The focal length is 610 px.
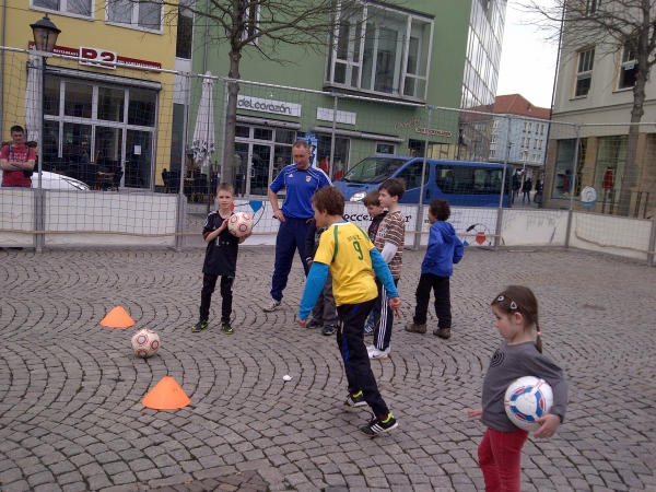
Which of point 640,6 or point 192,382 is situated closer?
point 192,382

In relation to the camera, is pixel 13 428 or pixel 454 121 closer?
pixel 13 428

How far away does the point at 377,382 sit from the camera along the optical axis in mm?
5195

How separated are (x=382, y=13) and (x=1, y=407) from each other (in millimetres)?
24691

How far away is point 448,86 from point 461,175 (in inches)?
665

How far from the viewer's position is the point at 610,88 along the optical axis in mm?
26531

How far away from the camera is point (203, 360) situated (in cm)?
543

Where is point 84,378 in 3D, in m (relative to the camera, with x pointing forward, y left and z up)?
(4.81, 1.92, -1.05)

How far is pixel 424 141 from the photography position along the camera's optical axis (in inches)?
517

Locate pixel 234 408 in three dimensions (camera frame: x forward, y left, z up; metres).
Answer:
(4.44, 0.68, -1.18)

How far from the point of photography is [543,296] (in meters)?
9.34

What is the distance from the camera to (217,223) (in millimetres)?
6156

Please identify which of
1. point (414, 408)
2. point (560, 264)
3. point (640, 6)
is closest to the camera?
point (414, 408)

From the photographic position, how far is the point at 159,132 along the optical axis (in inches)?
429

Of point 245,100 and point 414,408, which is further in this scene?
point 245,100

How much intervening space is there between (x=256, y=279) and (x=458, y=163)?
6.81 m

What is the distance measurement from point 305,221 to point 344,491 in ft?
13.2

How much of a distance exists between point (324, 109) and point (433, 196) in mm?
3251

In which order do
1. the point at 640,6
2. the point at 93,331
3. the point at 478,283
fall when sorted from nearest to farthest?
the point at 93,331
the point at 478,283
the point at 640,6

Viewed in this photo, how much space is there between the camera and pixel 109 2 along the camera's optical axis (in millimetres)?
17500

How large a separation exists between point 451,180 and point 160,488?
11.5m

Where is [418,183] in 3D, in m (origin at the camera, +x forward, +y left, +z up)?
(13.42, -1.99, 1.38)

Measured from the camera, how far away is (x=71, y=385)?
466 cm
